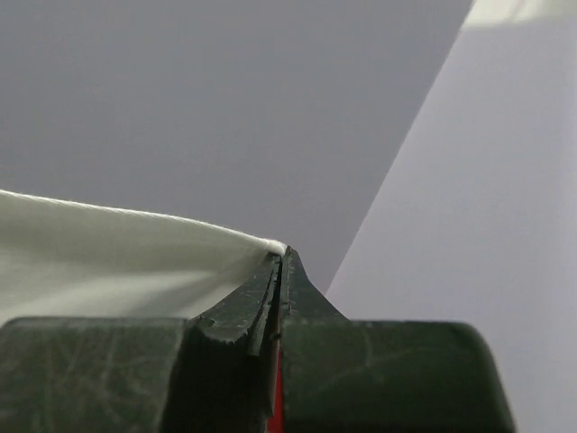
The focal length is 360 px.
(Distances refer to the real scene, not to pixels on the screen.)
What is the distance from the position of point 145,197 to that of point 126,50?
27.1 centimetres

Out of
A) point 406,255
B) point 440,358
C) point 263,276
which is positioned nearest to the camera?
point 440,358

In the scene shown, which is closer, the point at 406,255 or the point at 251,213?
the point at 406,255

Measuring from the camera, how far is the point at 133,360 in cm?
3.2

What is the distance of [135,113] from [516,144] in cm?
63.6

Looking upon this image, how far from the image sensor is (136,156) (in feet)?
2.24

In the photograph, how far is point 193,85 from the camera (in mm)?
647

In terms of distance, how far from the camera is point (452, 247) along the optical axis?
53.7 centimetres

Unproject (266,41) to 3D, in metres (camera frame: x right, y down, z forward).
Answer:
(-0.052, -0.312, 0.635)

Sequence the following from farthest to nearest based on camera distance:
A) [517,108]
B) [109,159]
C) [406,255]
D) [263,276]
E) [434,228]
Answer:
[109,159] > [406,255] > [434,228] > [517,108] > [263,276]

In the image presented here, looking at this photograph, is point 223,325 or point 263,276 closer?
point 223,325

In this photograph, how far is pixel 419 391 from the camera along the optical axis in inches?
1.22

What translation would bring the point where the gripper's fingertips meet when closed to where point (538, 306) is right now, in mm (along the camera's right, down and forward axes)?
(283, 86, 250)

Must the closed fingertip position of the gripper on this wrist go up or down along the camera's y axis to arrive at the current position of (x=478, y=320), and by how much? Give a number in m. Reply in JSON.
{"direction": "down", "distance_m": 0.119}

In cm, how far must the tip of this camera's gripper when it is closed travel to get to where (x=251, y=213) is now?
61.1

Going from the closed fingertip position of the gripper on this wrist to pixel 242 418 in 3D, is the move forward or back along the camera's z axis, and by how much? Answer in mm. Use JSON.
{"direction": "back", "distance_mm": 86}

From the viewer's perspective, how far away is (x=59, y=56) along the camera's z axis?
1.993ft

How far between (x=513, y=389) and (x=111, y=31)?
788 mm

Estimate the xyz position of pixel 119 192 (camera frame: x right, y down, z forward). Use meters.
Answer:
(-0.353, -0.044, 0.706)

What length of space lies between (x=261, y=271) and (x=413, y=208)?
588 millimetres

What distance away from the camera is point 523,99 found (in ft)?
1.67

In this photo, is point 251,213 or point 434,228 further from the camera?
point 251,213

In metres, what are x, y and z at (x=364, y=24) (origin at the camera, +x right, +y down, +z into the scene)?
(0.127, -0.348, 0.646)

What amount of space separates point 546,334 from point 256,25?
2.056 feet

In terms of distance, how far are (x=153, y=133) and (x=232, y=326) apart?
2.212 ft

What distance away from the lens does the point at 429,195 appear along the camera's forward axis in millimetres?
626

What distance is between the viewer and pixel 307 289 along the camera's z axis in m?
0.10
